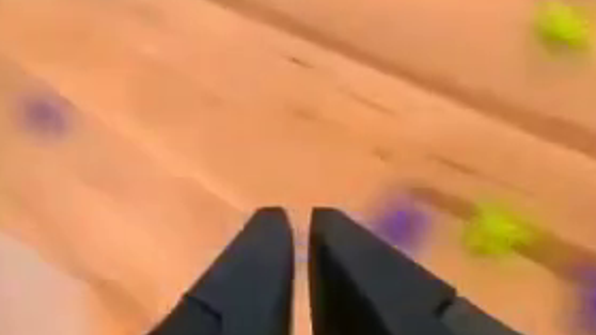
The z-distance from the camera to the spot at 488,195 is 0.278 metres.
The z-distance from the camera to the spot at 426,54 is 0.313 metres.
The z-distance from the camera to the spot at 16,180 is 0.409 metres.
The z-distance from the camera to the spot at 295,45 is 0.348 metres.
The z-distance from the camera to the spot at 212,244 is 0.328 metres.
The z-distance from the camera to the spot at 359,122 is 0.316 metres.
